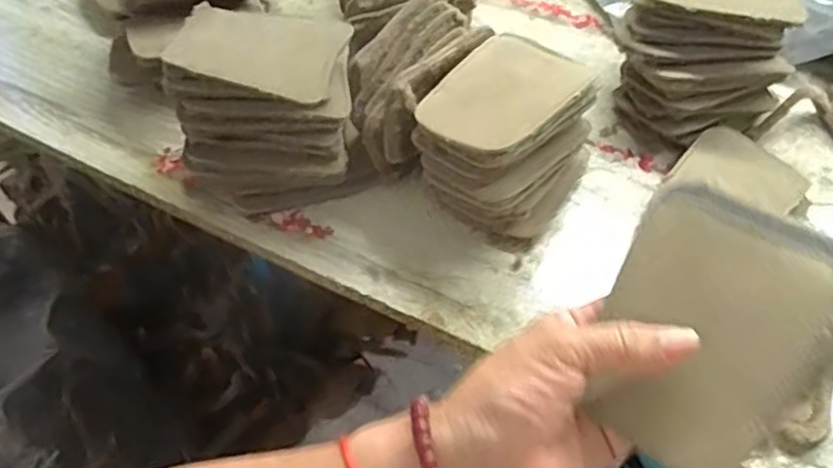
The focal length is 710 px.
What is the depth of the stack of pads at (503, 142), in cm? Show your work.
Edge pixels: (565, 55), (460, 221)
True size ≈ 14.2 cm
Apparent size = √((565 − 460)² + (221 − 55)²) = 196 px
Distance = focal length × true size ÷ apparent size = 710 × 14.2 ÷ 196 = 51.4 cm
